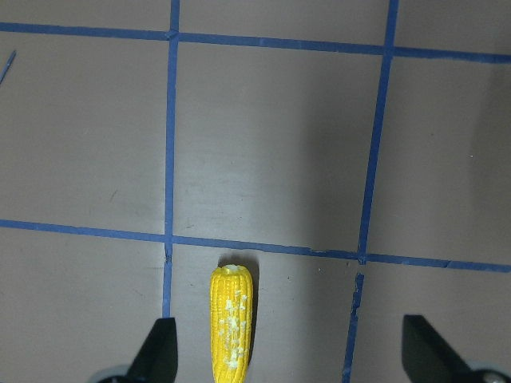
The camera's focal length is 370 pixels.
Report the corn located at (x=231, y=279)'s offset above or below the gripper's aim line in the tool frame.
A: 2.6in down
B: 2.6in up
A
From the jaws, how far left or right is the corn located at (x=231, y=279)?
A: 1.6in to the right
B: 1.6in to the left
B
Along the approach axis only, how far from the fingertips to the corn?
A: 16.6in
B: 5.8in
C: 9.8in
C
